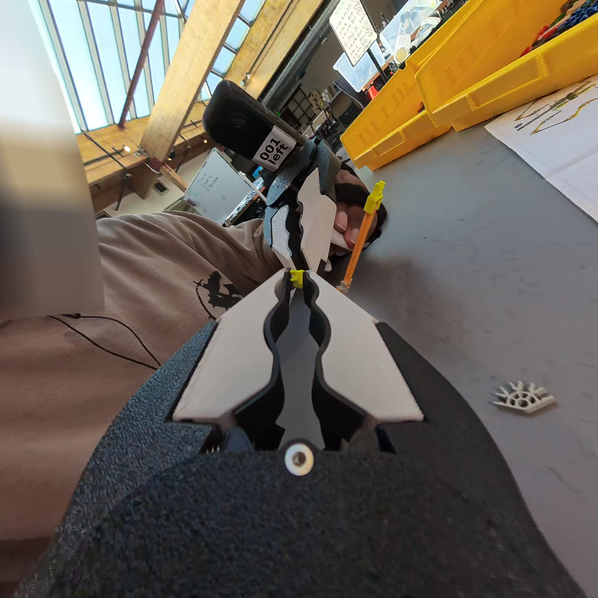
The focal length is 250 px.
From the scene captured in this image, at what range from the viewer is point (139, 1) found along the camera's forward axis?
4.348 m

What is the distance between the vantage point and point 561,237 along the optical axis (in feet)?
0.530

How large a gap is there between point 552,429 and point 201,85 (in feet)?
20.749

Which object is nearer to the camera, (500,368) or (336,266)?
(500,368)

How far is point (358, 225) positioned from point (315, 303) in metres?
0.132

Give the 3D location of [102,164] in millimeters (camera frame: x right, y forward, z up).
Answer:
(-3653, 4660, 2490)

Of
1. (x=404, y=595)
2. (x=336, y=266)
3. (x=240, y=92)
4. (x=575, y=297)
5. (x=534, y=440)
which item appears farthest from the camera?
(x=336, y=266)

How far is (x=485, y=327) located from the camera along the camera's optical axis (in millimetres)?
160

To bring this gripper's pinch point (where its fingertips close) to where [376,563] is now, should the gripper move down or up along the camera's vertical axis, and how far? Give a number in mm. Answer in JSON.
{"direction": "down", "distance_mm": 56}

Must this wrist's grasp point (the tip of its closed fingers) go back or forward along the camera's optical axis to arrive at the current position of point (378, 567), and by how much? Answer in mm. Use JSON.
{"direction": "back", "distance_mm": 114}

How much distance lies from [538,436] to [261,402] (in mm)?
128

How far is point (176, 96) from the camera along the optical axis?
4662mm

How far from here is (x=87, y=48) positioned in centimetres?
417.0

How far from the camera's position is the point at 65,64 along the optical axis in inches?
159.49

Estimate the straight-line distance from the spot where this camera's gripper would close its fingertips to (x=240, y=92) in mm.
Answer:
163

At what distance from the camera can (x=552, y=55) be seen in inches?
9.32

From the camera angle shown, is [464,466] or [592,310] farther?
[592,310]

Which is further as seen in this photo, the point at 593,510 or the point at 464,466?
the point at 593,510

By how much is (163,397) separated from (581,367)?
0.569ft

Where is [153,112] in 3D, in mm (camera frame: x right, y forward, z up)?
(-2817, 4865, 3620)

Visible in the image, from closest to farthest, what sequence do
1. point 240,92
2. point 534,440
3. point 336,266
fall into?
point 534,440 → point 240,92 → point 336,266

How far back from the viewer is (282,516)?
44 mm

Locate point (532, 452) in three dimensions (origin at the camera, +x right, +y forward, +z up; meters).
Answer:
(0.102, 0.109, -0.067)

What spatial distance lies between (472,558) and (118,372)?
0.950 ft

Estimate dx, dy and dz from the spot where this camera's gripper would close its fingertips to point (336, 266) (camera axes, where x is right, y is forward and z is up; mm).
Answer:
(57, 226, 34)

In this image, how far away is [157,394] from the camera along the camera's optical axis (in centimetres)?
6.9

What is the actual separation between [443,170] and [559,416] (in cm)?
32.9
